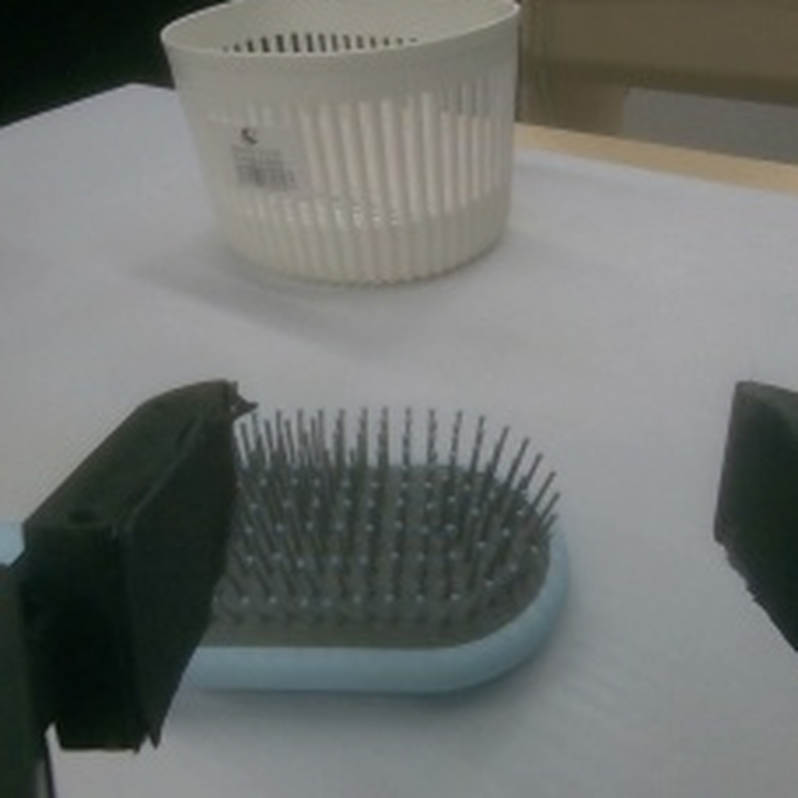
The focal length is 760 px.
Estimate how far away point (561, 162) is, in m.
0.448
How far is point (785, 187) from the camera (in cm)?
44.5
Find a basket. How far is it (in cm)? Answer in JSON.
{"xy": [348, 89], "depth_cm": 28.4}
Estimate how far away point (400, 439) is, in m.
0.256
